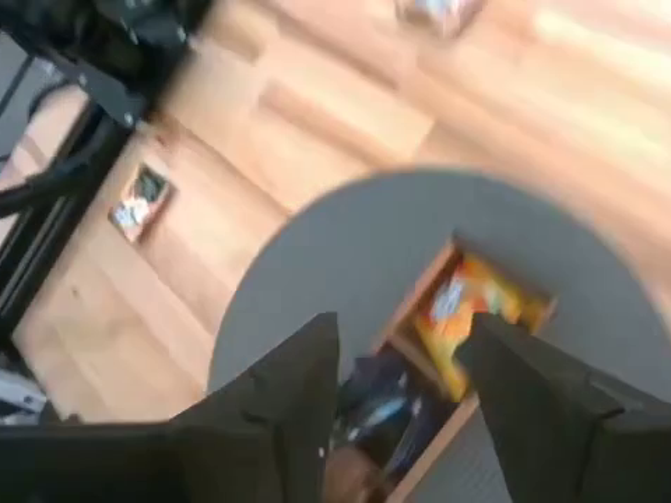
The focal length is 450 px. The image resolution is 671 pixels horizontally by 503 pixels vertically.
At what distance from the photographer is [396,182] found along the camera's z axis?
37.2 cm

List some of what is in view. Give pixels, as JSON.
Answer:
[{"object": "orange sachet", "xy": [474, 310]}]

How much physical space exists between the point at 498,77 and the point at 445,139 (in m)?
0.06

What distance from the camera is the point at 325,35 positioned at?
0.43 meters

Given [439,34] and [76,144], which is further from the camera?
[76,144]

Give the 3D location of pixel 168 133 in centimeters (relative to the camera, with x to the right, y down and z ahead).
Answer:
(-18.1, -12.9, 50.7)

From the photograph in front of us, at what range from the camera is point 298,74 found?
1.444 feet

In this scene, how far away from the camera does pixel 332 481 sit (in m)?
0.29

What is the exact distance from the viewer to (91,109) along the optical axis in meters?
0.54

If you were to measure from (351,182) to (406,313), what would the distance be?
139mm

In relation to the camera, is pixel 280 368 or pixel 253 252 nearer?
pixel 280 368

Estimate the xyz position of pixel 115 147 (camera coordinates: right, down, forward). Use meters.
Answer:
(-0.247, -0.118, 0.528)

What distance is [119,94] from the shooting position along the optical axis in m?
0.51

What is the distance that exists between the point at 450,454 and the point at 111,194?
45.0cm

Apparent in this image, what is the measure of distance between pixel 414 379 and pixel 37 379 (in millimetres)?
467

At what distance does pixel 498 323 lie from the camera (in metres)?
0.10

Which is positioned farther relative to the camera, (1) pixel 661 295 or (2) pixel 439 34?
(2) pixel 439 34

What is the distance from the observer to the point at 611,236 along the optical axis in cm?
29.6
